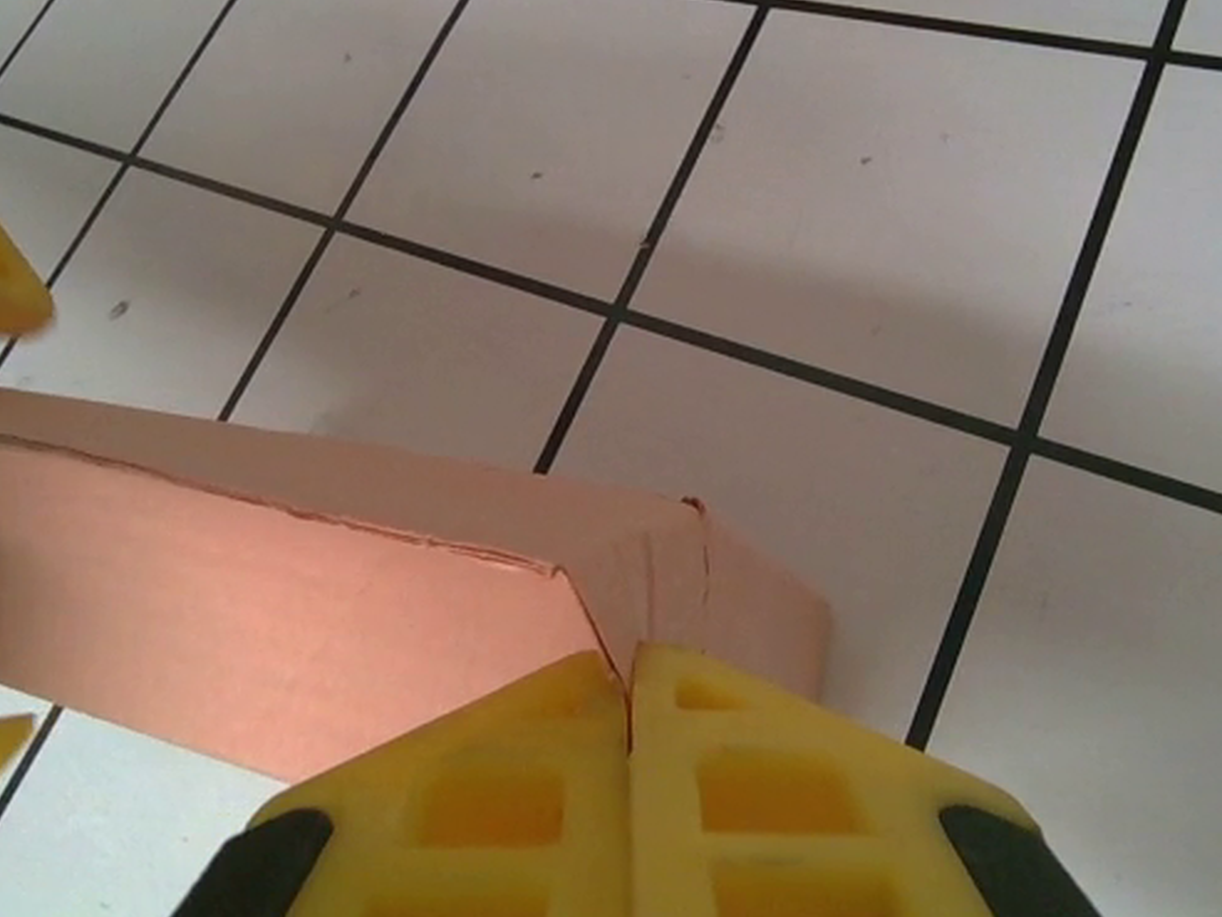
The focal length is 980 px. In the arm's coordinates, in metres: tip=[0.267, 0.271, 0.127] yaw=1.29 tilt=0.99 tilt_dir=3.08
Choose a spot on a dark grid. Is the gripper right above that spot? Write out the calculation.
Dark grid: at (1022, 442)
Where the gripper would land: (821, 785)
Error right in the image ≈ 0.049 m
Error up in the image ≈ 0.063 m
Image right, in the arm's axes = (cos(yaw), sin(yaw)) = (cos(1.29), sin(1.29)) = (0.277, 0.961)
Image up, in the arm's axes = (-sin(yaw), cos(yaw)) = (-0.961, 0.277)
Move = error right * image right + error up * image up = 0.049 * (0.277, 0.961) + 0.063 * (-0.961, 0.277) = (-0.047, 0.065) m
Goal = tip + move = (0.267, 0.271) + (-0.047, 0.065) = (0.220, 0.336) m
Length of the move = sqrt((-0.047)^2 + 0.065^2) = 0.080 m
Lined up (within 0.02 m)? 0.080 >= 0.02, so no
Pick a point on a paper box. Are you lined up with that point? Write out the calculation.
Paper box: at (246, 596)
Where the gripper would land: (821, 785)
Error right in the image ≈ -0.053 m
Error up in the image ≈ 0.017 m
Image right, in the arm's axes = (cos(yaw), sin(yaw)) = (cos(1.29), sin(1.29)) = (0.277, 0.961)
Image up, in the arm's axes = (-sin(yaw), cos(yaw)) = (-0.961, 0.277)
Move = error right * image right + error up * image up = -0.053 * (0.277, 0.961) + 0.017 * (-0.961, 0.277) = (-0.031, -0.046) m
Goal = tip + move = (0.267, 0.271) + (-0.031, -0.046) = (0.236, 0.225) m
Length of the move = sqrt((-0.031)^2 + (-0.046)^2) = 0.055 m
Lined up (within 0.02 m)? 0.055 >= 0.02, so no
